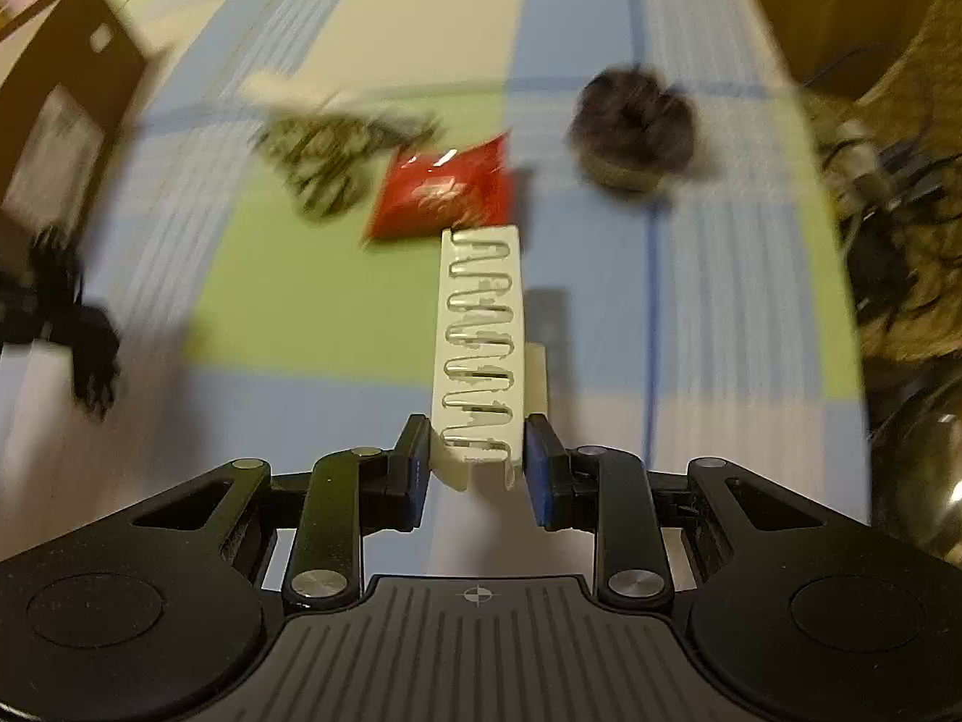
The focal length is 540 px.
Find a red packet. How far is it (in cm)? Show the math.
Pixel: (446, 187)
Edges: (376, 202), (509, 177)
Span in pixels = √((509 − 376)² + (202 − 177)²) = 135 px
True span ≈ 6.4 cm
Distance from the camera = focal length × true span / span in pixels = 540 × 6.4 / 135 = 25.6 cm
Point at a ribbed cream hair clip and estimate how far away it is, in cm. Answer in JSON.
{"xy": [482, 346], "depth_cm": 14.8}
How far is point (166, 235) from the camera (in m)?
0.294
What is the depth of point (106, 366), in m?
0.216
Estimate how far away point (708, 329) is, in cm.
21.2
